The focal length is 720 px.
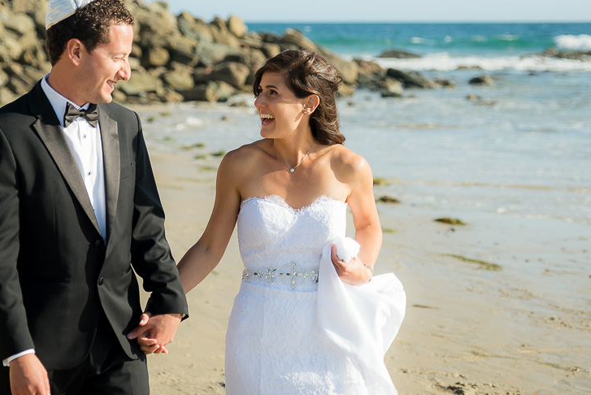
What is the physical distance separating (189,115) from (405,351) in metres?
14.0

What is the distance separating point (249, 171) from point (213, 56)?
2340cm

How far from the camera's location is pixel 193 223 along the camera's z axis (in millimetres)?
7839

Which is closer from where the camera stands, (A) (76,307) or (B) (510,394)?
(A) (76,307)

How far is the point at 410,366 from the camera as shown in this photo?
4846 mm

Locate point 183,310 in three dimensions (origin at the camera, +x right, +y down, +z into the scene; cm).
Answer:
(-41, 41, 261)

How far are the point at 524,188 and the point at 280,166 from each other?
825cm

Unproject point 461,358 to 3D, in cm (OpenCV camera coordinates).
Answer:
(113, 110, 502)

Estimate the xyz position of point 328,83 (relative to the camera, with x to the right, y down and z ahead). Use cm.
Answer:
(14, -49, 311)

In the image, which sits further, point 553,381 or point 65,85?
point 553,381

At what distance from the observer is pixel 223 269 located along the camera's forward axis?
6482 mm

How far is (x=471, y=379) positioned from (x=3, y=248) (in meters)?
3.37

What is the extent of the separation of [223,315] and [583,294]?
3122 millimetres

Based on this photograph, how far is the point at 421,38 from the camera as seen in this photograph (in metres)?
74.1

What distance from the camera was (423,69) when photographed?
41999 millimetres

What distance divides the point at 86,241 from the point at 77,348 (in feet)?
1.20

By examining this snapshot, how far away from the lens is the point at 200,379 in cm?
452

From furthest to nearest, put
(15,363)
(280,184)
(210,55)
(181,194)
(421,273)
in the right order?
(210,55) > (181,194) > (421,273) > (280,184) > (15,363)

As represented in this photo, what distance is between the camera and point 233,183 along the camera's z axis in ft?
10.2

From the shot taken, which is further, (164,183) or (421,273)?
(164,183)

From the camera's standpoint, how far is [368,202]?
3182 mm

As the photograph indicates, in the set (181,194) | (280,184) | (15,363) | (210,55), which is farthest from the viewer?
(210,55)

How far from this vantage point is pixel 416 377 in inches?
185
